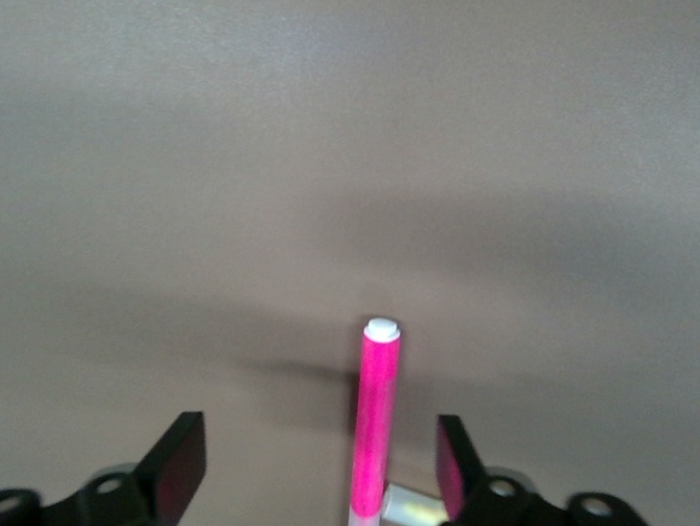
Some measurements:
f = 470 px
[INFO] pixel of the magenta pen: (374, 423)
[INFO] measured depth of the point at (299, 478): 22.9 cm
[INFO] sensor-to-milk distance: Not in the image
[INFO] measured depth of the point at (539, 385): 20.6 cm
